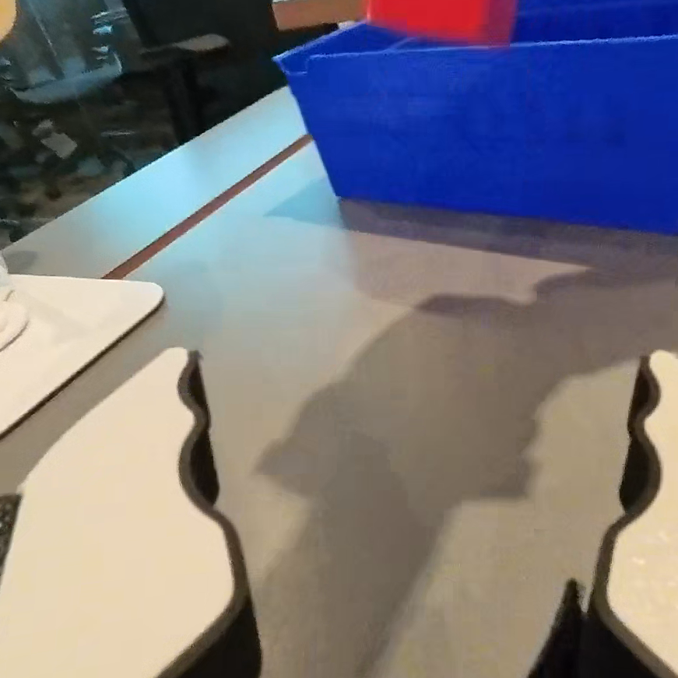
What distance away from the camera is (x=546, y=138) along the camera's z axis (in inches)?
13.66

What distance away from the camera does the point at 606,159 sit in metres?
0.33

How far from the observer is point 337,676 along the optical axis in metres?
0.18

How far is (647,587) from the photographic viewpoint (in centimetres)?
6.8

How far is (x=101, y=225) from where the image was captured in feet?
1.89

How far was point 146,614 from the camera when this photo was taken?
0.07 metres

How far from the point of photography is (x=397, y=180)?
1.456 feet

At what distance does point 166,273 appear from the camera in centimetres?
45.8

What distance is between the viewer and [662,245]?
327 millimetres
